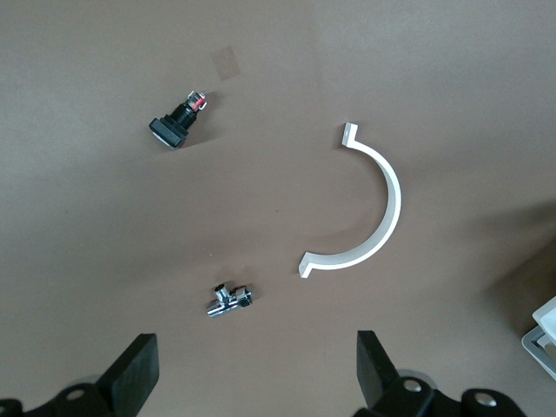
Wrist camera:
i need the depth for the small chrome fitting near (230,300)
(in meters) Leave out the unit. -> 0.431
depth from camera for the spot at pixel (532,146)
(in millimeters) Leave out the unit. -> 408
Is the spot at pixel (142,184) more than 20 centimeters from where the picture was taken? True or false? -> True
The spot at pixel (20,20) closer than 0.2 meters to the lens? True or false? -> False
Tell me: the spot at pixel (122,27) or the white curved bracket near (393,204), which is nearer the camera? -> spot at pixel (122,27)
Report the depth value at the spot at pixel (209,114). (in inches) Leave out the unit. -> 14.5
